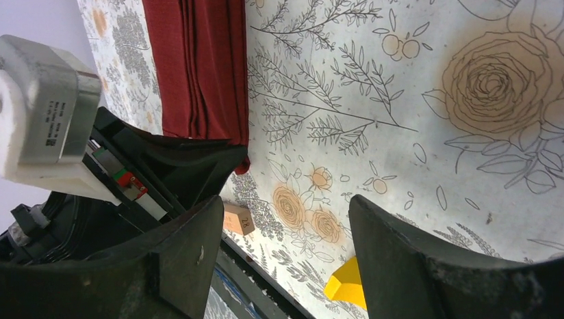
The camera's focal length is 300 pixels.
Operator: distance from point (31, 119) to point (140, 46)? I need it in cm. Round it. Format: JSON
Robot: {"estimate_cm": 33}
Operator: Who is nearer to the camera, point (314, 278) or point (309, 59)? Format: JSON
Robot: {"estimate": "point (309, 59)"}
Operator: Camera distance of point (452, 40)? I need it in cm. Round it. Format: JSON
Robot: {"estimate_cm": 12}
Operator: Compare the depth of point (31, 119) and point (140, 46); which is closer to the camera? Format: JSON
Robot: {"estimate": "point (31, 119)"}
